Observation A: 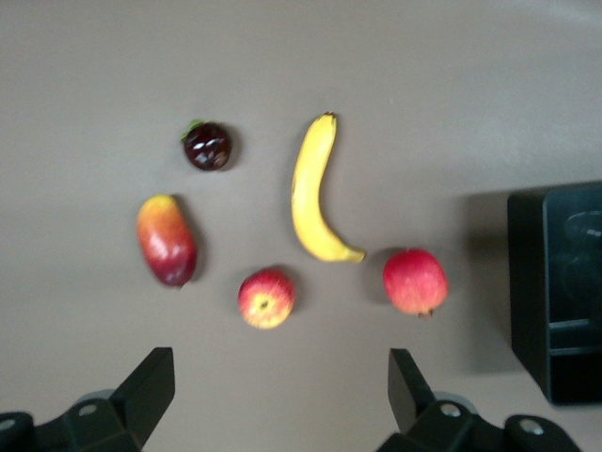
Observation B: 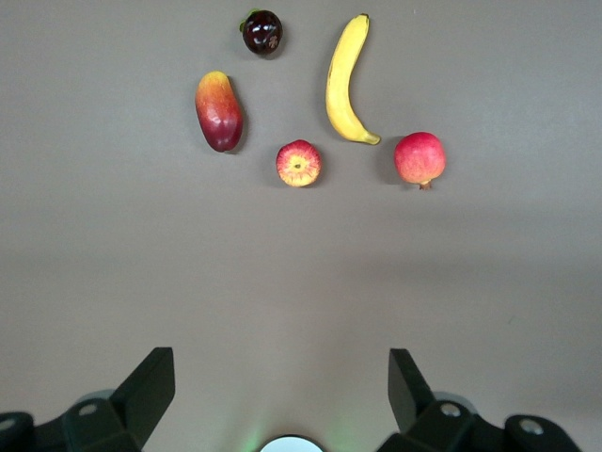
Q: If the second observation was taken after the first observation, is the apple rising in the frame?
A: Yes
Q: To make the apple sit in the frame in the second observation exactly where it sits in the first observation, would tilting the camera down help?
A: No
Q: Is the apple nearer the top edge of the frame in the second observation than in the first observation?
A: Yes
